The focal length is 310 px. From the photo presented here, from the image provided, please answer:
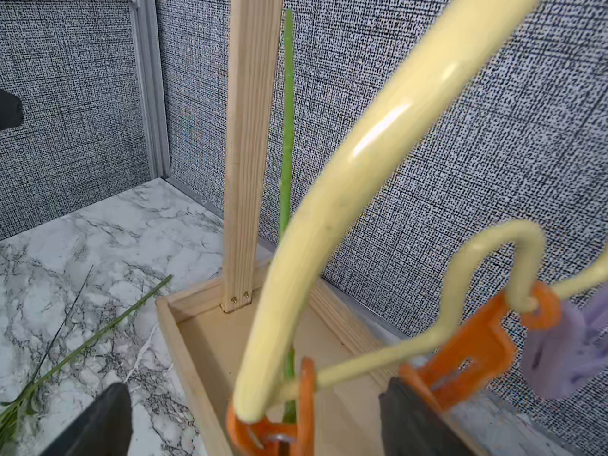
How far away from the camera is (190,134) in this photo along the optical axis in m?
0.694

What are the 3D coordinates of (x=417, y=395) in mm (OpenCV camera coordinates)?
(30, 43, 91)

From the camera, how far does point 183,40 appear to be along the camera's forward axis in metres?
0.603

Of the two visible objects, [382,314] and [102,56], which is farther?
[102,56]

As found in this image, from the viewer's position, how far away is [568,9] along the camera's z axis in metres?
0.304

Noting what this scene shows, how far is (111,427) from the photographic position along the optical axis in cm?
7.8

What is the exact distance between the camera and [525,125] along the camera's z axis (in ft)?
1.148

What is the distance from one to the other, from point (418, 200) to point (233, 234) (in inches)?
9.79

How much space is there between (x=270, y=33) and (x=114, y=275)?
1.473 feet

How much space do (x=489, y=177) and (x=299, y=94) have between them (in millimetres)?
284

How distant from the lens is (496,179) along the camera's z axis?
379mm

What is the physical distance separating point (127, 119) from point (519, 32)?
71.3 cm

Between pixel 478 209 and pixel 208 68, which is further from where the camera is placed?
pixel 208 68

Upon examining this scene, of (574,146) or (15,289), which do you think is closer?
(574,146)

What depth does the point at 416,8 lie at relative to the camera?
1.203ft

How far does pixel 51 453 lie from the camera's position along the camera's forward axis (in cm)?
6.1

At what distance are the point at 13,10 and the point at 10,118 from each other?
0.495 meters

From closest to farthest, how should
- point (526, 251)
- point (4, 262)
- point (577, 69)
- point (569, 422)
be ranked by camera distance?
point (526, 251), point (577, 69), point (569, 422), point (4, 262)

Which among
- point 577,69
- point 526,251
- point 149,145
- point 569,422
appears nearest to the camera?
point 526,251

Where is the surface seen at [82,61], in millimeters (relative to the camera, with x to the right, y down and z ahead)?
(-443, -311, 557)

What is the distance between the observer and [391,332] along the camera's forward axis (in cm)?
52.1

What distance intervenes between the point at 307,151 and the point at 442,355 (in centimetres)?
42.8

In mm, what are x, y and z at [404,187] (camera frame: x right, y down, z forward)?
(130, -52, 447)
